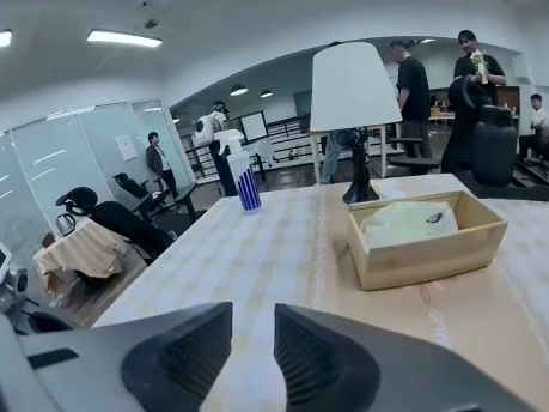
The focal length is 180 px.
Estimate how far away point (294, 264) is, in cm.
31.0
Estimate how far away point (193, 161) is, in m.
3.980
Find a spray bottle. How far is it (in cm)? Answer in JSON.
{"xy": [230, 138], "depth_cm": 44.8}
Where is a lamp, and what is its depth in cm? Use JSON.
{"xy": [352, 91], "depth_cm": 30.2}
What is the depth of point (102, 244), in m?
1.517
